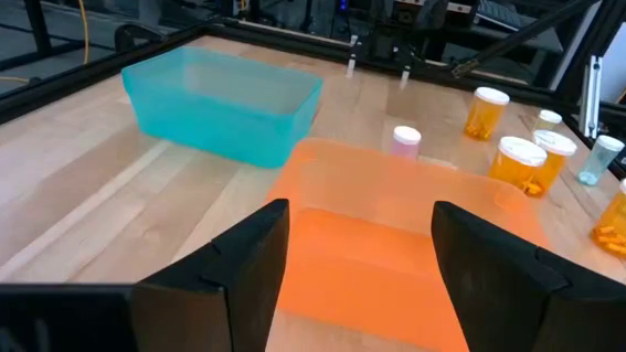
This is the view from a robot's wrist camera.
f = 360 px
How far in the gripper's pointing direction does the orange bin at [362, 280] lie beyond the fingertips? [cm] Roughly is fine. 7 centimeters.
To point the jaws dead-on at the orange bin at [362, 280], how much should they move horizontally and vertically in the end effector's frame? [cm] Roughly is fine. 1 centimeter right, then 8 centimeters down.
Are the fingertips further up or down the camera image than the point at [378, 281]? In the camera image, the fingertips appear further up.
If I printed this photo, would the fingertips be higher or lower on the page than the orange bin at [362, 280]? The fingertips are higher in the photo.
